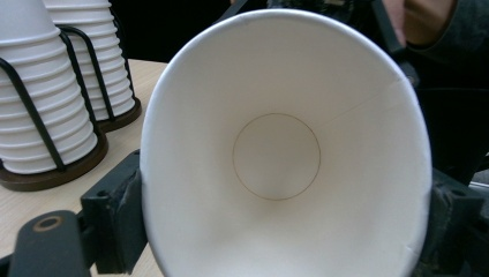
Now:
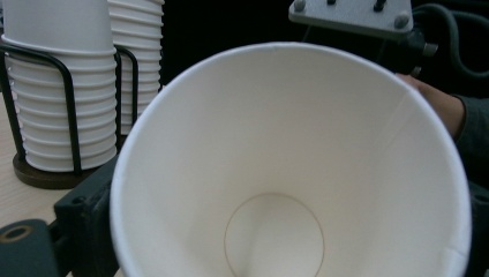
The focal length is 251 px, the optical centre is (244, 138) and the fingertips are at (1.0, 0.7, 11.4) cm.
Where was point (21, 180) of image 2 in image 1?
[7, 188]
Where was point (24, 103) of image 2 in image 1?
out of view
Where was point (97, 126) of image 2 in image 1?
[66, 117]
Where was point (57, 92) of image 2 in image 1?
[5, 91]
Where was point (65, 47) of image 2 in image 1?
out of view
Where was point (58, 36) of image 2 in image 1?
out of view
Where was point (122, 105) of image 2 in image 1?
[89, 90]
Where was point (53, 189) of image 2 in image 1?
[41, 190]
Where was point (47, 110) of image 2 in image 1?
[3, 112]
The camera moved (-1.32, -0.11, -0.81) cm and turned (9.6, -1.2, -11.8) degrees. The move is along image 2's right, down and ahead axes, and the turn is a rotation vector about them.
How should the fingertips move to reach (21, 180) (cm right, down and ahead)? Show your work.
Match in image 1: (7, 188)
Lens distortion: small
Corrected for the turn = (7, 188) rotated by (-9.6, 1.2, 11.8) degrees = (0, 181)
Parallax in x = 0 - 21 = -21 px
Pixels from centre = 0 - 244 = -244 px
Depth = (focal length * move right - pixels from centre * move ahead) / parallax = (251 * (-1.32) - (-244) * (-0.81)) / (-21) = (-331.32 - 197.64) / (-21) = -528.96 / (-21) = 25.2 cm
Right of the camera ~ -22.7 cm
Down from the camera ~ 4.2 cm
Offset = (right, down, depth) - fingertips = (-22.7, 4.2, 25.2) - (1.0, 0.7, 11.4) = (-23.7, 3.5, 13.8) cm
Between the fingers? no
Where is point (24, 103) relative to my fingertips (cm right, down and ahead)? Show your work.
Match in image 1: out of view, so can't triangulate
Depth by eye ~ 22.4 cm
Right of the camera ~ -19.8 cm
Down from the camera ~ -3.2 cm
Offset = (right, down, depth) - fingertips = (-19.8, -3.2, 22.4) - (1.0, 0.7, 11.4) = (-20.8, -3.9, 11.0) cm
Between the fingers? no
